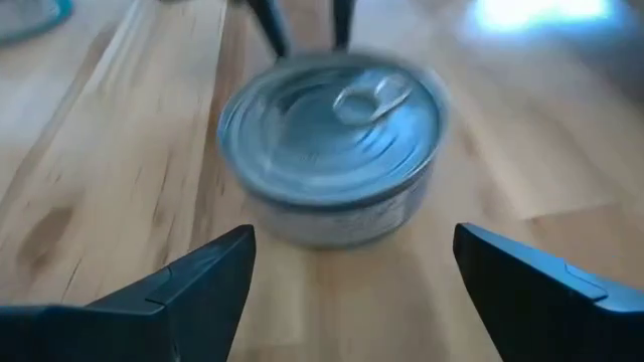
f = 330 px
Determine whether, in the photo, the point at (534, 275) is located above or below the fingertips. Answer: below
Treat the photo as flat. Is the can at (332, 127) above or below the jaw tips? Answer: above
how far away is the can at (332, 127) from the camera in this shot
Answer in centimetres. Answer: 12.2cm
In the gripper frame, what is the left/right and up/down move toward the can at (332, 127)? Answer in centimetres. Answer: 0.9cm left and 3.2cm up
